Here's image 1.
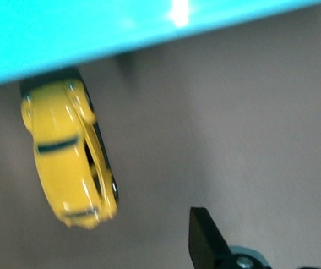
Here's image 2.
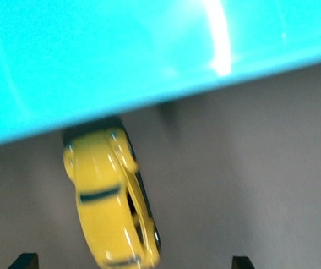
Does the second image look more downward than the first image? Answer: no
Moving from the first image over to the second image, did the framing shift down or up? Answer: up
